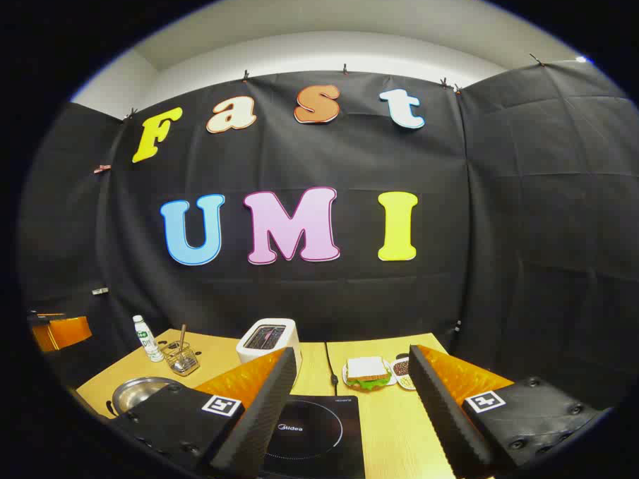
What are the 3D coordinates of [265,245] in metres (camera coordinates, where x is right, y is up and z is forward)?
(-0.211, -0.027, 0.877)

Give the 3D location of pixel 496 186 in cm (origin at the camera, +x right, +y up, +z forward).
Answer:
(70.7, 26.2, 69.6)

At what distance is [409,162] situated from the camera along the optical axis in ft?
2.776

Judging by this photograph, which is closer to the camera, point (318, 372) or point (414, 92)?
point (318, 372)

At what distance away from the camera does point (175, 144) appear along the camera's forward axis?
837mm

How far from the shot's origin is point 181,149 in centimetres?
84.2

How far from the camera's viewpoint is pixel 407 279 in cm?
88.0

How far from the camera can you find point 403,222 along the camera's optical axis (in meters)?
0.864

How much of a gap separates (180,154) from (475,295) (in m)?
1.528

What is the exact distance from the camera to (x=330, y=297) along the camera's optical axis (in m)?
0.887

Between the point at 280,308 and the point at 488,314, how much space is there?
89.4cm

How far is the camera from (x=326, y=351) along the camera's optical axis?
67.3cm

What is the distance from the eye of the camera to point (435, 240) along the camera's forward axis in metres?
0.867

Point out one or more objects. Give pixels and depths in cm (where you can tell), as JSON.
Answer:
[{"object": "cooktop", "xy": [317, 434]}, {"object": "pot", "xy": [137, 392]}, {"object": "sandwich plate", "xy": [368, 371], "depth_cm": 48.0}]

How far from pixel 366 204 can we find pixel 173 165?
0.905 metres

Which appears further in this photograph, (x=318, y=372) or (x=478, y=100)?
(x=478, y=100)

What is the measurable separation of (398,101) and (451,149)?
1.151ft

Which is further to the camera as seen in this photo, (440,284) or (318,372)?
(440,284)
